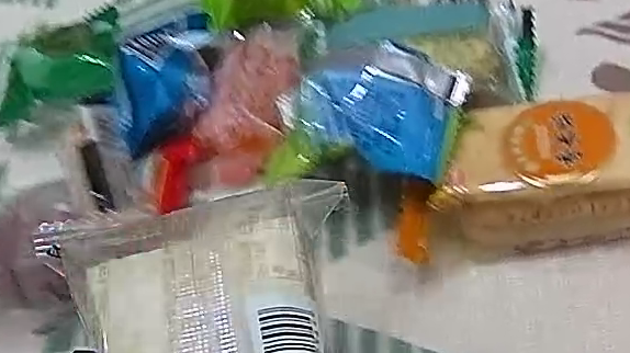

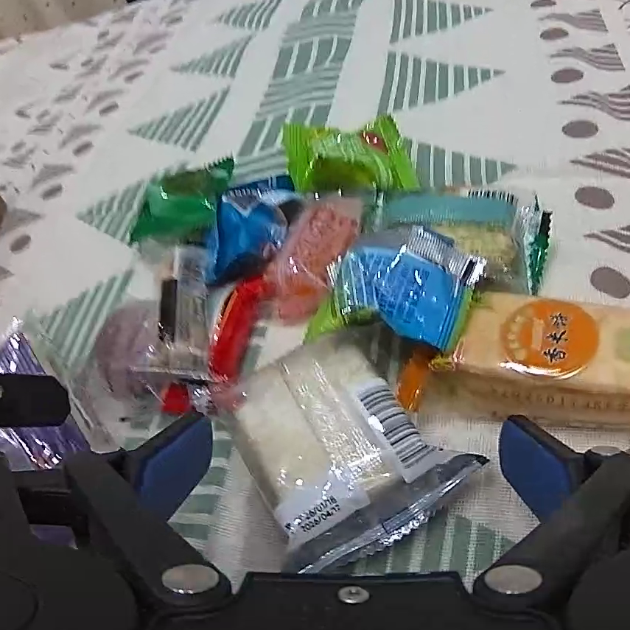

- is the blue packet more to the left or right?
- right
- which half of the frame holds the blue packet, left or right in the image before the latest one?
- left
